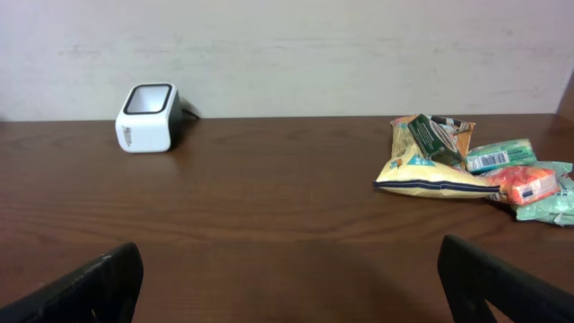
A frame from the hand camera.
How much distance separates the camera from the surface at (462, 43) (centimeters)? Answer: 55.3
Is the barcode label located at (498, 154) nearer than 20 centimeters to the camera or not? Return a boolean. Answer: False
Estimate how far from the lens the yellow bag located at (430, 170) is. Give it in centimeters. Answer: 36.0
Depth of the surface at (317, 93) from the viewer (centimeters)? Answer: 60.0
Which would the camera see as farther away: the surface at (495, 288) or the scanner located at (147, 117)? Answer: scanner located at (147, 117)
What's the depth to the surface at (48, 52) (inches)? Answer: 22.2
